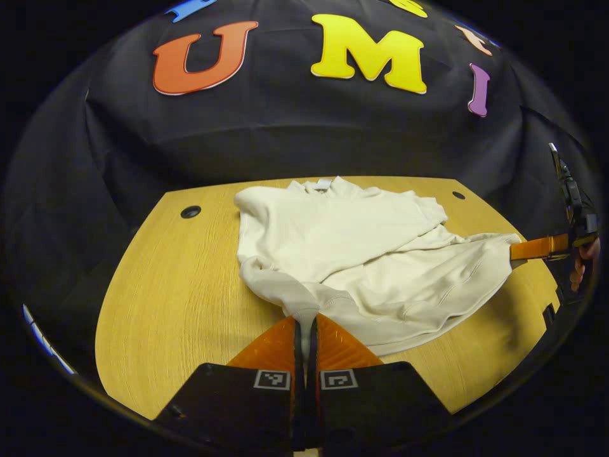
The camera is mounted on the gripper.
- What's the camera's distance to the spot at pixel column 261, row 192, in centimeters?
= 34.6
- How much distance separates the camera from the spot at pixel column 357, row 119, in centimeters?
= 44.3
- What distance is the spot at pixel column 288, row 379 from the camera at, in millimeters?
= 60
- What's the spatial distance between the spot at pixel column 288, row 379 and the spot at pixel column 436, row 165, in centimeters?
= 75.9
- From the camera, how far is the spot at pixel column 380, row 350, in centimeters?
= 17.3
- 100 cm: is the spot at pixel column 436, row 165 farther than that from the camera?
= No.
